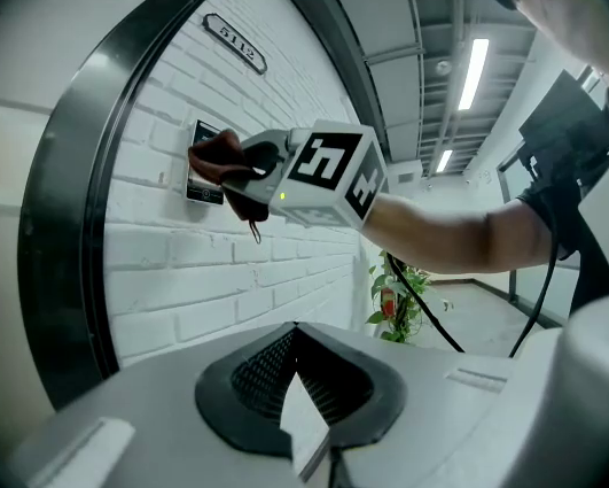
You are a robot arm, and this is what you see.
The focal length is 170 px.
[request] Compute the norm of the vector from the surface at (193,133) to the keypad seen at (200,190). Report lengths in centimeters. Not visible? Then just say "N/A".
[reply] about 10.7 cm
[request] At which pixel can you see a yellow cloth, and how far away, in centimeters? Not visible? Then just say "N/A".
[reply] N/A
